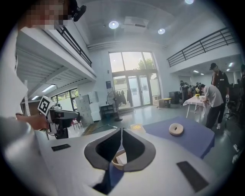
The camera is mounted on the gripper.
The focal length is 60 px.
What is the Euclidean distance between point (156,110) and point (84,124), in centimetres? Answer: 445 cm.
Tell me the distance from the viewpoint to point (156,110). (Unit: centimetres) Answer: 314 cm.
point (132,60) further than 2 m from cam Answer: Yes.
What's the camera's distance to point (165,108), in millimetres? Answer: 3031 mm.
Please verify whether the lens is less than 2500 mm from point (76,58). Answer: Yes.
